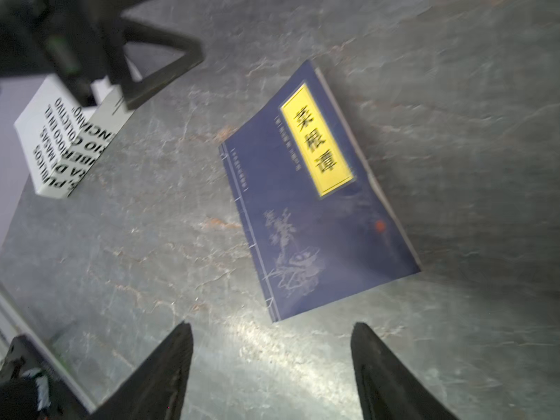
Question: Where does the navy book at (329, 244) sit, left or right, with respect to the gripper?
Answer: right

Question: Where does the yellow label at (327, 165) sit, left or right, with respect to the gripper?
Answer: right

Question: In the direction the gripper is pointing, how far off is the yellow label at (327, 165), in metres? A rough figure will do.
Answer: roughly 0.14 m

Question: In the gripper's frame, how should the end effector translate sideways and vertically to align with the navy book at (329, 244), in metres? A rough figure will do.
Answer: 0.05 m to the right, 0.04 m down

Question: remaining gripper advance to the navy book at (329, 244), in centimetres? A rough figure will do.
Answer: roughly 11 cm

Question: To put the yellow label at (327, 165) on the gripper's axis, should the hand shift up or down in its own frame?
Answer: up

